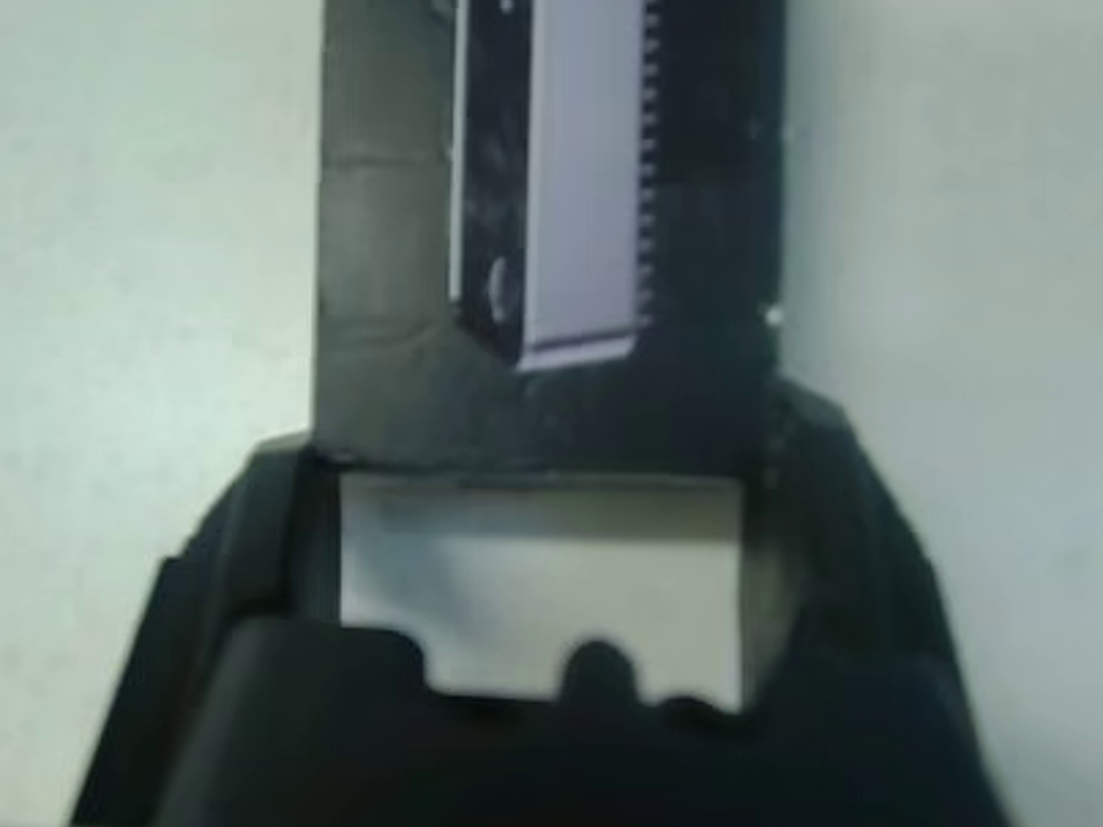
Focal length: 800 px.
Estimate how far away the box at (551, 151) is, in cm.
9.5
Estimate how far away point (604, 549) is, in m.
0.108
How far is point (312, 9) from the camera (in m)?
0.124
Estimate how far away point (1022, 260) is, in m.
0.109
